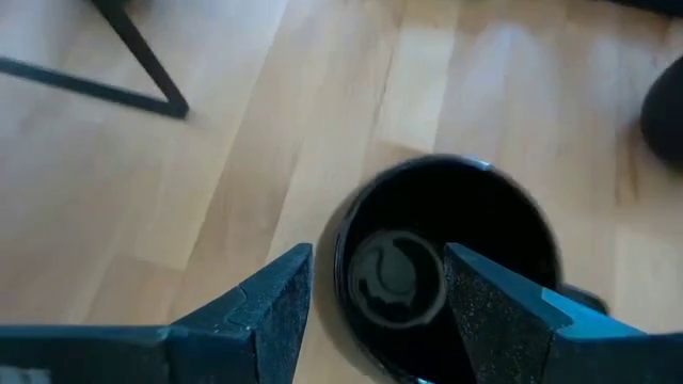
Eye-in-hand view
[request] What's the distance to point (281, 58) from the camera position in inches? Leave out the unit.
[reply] 10.8
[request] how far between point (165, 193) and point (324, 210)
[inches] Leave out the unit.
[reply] 4.3
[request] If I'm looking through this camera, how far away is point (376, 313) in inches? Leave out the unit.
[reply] 8.4
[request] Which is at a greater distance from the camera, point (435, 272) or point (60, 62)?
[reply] point (60, 62)
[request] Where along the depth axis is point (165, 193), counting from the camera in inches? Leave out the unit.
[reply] 9.3
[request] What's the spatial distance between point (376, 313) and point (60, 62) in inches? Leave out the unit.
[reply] 11.7
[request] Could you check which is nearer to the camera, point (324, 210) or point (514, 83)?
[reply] point (324, 210)
